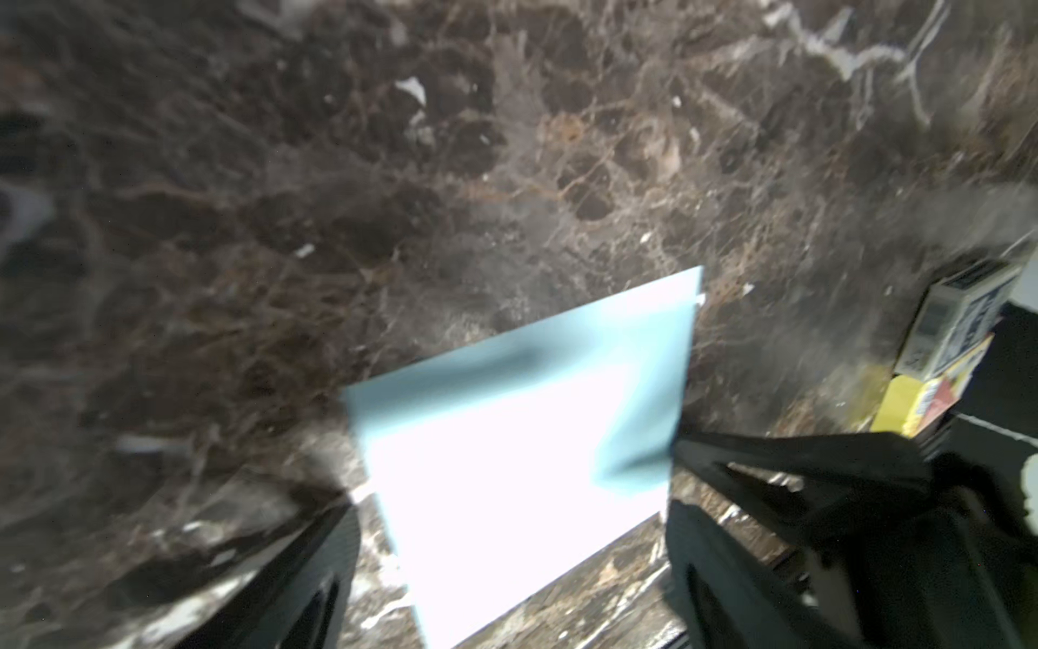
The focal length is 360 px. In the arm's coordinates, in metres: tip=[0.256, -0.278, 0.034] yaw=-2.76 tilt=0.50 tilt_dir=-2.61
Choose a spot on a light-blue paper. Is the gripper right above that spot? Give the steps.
Light-blue paper: at (513, 438)
Where the gripper would land: (478, 465)
Offset right in the picture ≈ 0.012 m
Offset up in the picture ≈ 0.005 m
Picture right, in the arm's axes = (cos(yaw), sin(yaw)) = (cos(-2.76), sin(-2.76)) = (-0.928, -0.372)
Picture up, in the arm's axes = (-sin(yaw), cos(yaw)) = (0.372, -0.928)
Move = offset right × picture right + offset up × picture up = 0.012 × (-0.928, -0.372) + 0.005 × (0.372, -0.928) = (-0.009, -0.009) m
New position = tip + move = (0.256, -0.278) + (-0.009, -0.009) = (0.247, -0.287) m
Length of the move = √((-0.009)² + (-0.009)²) = 0.013 m
Lined up (within 0.02 m)? 0.013 < 0.02, so yes
